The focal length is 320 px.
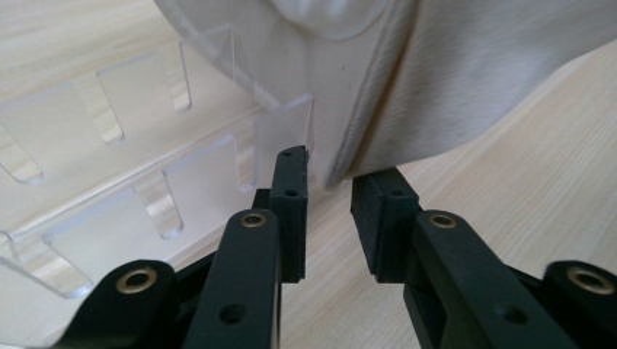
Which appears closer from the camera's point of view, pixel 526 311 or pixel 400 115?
pixel 526 311

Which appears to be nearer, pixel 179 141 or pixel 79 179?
pixel 79 179

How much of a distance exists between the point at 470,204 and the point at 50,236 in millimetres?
204

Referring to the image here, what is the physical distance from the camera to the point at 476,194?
0.653ft

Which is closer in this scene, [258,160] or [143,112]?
[258,160]

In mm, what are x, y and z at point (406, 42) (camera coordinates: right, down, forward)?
(23, -31, 74)

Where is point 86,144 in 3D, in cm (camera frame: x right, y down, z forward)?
(-10.8, -1.5, 15.2)

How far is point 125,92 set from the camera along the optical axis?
146mm

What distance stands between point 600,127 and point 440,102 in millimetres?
242

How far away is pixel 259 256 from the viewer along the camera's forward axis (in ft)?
0.208

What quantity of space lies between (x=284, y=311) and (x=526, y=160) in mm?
191

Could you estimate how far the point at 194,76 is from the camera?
168 mm

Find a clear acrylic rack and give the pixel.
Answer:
(109,181)

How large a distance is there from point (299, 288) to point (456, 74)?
121mm

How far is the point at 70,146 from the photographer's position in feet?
0.482

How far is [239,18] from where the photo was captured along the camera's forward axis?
6.05 inches

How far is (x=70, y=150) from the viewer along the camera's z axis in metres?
0.148

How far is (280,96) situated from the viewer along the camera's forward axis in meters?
0.158
